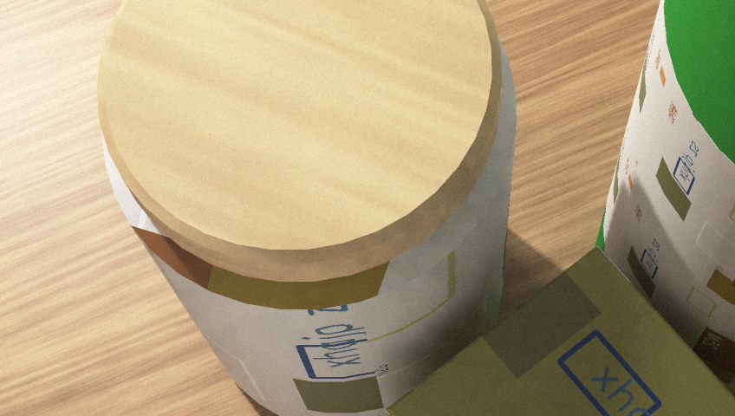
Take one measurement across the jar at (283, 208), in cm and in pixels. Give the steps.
Real size ≈ 8.5 cm
Endpoints: (121, 208), (509, 208)
Apparent size = 509 − 121 = 388 px
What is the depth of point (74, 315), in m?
0.40
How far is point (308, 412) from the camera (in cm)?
35.5
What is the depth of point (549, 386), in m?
0.29
